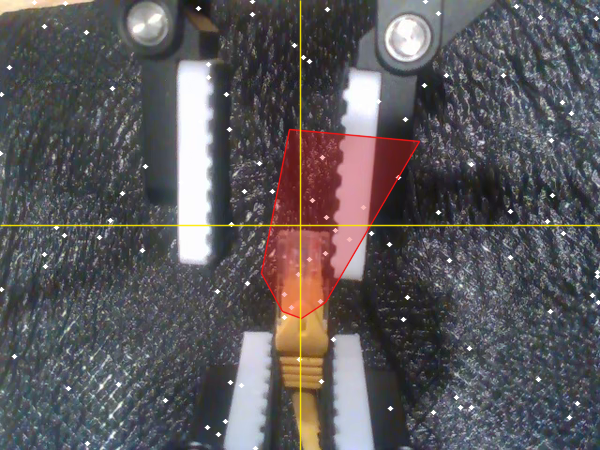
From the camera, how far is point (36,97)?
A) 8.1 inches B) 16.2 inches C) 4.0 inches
B
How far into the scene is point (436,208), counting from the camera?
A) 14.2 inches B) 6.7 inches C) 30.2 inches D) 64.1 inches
A
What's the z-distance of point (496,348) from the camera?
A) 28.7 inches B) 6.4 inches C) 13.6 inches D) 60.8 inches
C
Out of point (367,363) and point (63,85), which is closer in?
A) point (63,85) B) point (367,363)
B
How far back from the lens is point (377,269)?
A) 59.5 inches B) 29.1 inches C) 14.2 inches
C
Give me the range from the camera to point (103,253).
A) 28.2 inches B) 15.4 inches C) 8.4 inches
B
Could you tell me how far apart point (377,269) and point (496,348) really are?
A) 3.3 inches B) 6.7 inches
A
